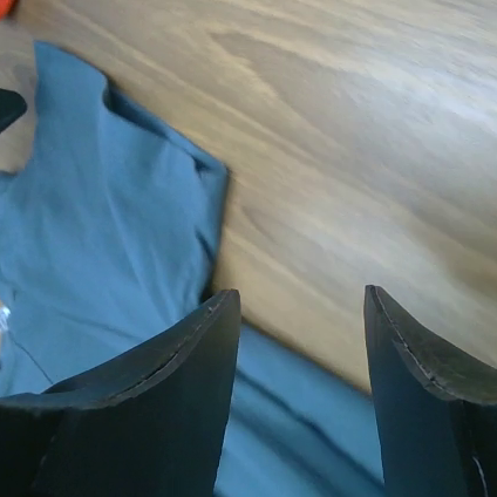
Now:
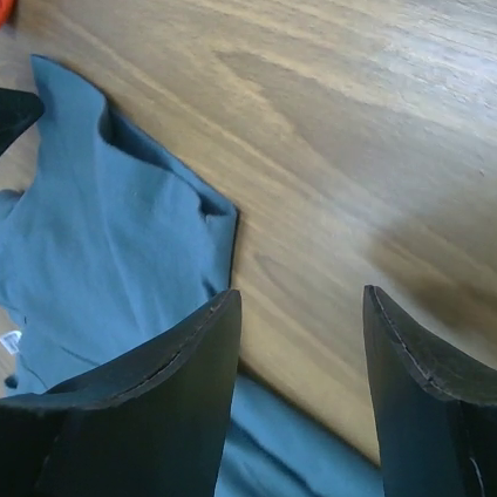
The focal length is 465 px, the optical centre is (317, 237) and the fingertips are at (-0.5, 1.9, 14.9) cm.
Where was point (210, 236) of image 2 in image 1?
[202, 194]
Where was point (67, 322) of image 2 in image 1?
[63, 287]
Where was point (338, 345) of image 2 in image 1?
[319, 282]
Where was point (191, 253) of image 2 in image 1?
[185, 210]
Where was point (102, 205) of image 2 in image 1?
[101, 174]
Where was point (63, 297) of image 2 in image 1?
[59, 264]
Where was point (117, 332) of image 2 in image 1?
[115, 288]
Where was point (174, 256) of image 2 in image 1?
[169, 213]
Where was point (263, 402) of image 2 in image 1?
[247, 337]
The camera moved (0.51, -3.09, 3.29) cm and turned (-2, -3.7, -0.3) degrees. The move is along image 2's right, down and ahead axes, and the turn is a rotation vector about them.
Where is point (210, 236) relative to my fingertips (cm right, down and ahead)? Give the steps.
In image 1: (202, 194)
Lens distortion: small
Without the rotation = (202, 194) rotated by (2, 3.7, 0.3) degrees = (233, 178)
Shift in y = 178 - 236 = -58 px
Pixels from centre = 178 - 237 = -59 px
Depth = (focal length · move down - pixels from centre · move ahead) / shift = (465 · (-3.09) - (-59) · 3.29) / (-58) = (-1436.85 - (-194.11)) / (-58) = -1242.74 / (-58) = 21.4 cm
Right of the camera = (x - centre x) · depth / focal length = (210 - 317) · 21.4 / 465 = -4.9 cm
Down from the camera = (y - centre y) · depth / focal length = (236 - 237) · 21.4 / 465 = 0.0 cm
From the fingertips = (right, down, depth) - fingertips = (-4.9, 0.0, 21.4) - (-0.5, 1.9, 14.9) = (-4.4, -1.9, 6.5) cm
Between the fingers? no
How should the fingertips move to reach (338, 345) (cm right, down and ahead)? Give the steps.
In image 1: (319, 282)
Lens distortion: small
Without the rotation = (319, 282) rotated by (2, 3.7, 0.3) degrees = (349, 266)
Shift in y = 266 - 345 = -79 px
Pixels from centre = 266 - 237 = 29 px
Depth = (focal length · move down - pixels from centre · move ahead) / shift = (465 · (-3.09) - 29 · 3.29) / (-79) = (-1436.85 - 95.41) / (-79) = -1532.26 / (-79) = 19.4 cm
Right of the camera = (x - centre x) · depth / focal length = (338 - 317) · 19.4 / 465 = 0.9 cm
Down from the camera = (y - centre y) · depth / focal length = (345 - 237) · 19.4 / 465 = 4.5 cm
From the fingertips = (right, down, depth) - fingertips = (0.9, 4.5, 19.4) - (-0.5, 1.9, 14.9) = (1.4, 2.6, 4.5) cm
Between the fingers? no
